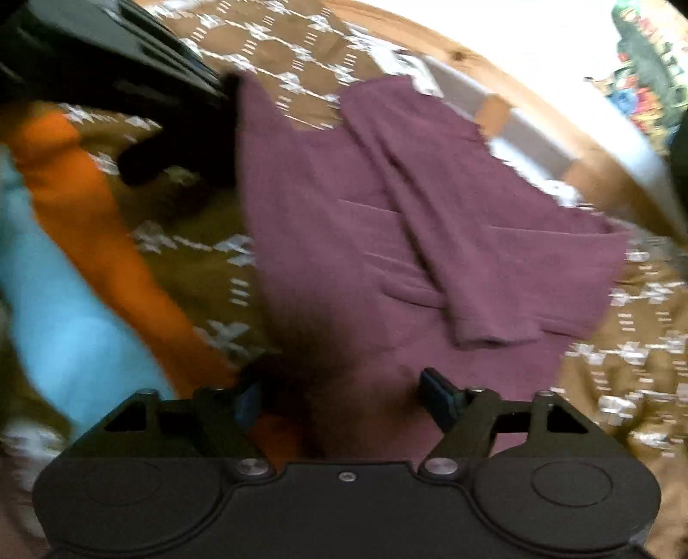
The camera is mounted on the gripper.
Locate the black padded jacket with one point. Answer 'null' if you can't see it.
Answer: null
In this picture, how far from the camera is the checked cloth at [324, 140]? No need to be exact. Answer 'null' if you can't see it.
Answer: null
what is distance of pixel [392, 178] to the camera
No need to be exact.
Answer: 13 inches
